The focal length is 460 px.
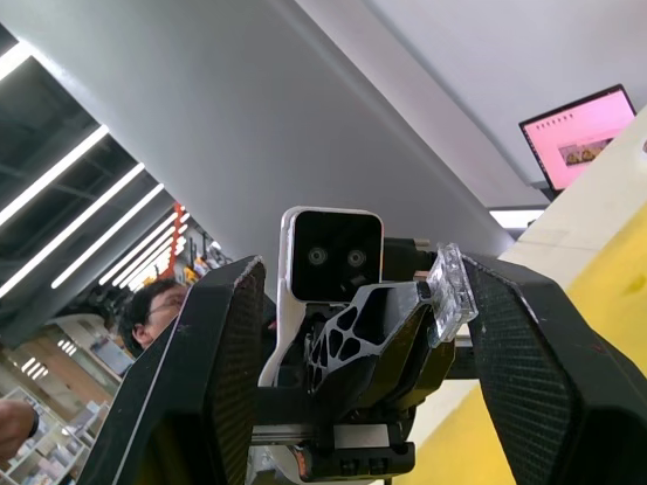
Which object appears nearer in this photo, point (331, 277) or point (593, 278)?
point (331, 277)

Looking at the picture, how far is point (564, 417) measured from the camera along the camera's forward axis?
6.3 centimetres

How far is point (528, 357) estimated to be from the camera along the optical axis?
7.0 centimetres

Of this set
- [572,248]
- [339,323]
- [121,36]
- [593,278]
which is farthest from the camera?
[121,36]

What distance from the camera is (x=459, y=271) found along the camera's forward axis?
9.2cm

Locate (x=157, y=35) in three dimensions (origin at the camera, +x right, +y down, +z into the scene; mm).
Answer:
(-344, -428, 936)

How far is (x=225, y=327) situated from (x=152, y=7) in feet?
3.391

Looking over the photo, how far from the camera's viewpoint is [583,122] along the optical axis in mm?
995

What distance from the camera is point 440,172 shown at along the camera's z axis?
3.335 ft

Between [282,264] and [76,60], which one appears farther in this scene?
[76,60]

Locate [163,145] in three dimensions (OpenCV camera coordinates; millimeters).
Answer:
(-359, -216, 1024)

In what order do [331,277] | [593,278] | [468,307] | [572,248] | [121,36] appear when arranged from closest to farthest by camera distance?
[468,307], [331,277], [593,278], [572,248], [121,36]

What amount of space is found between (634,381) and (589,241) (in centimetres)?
53.7

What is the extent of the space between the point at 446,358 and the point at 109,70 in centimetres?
107.5

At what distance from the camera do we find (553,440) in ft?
0.213

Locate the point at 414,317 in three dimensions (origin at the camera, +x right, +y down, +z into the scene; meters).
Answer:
(0.019, 0.016, 0.096)

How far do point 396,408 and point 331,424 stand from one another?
2.1 centimetres

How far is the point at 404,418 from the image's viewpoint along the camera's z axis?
0.492 ft

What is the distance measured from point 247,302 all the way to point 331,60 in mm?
943

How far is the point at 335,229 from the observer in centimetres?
20.3

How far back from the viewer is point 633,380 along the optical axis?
0.063 meters

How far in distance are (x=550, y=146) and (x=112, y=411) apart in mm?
1251

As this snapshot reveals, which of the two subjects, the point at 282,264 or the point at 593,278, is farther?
the point at 593,278
